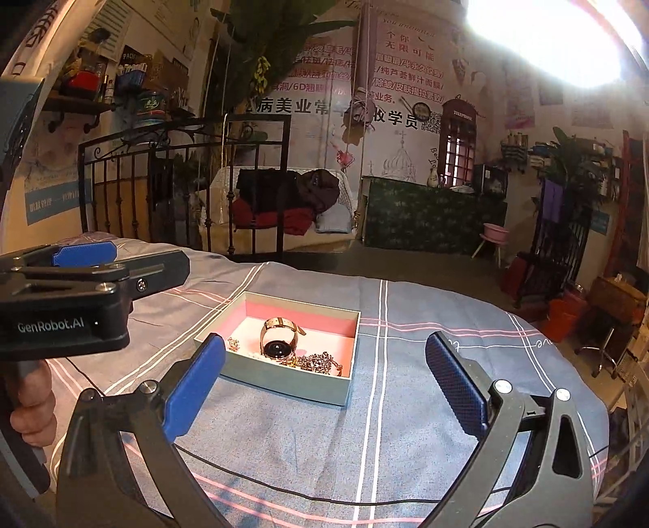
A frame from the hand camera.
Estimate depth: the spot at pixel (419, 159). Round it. About 274 cm
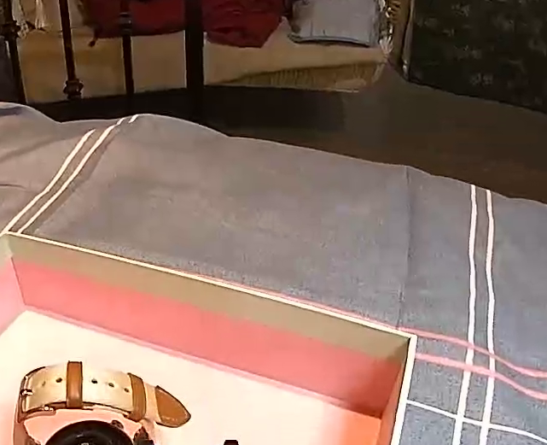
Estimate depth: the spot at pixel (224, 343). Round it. About 23 cm
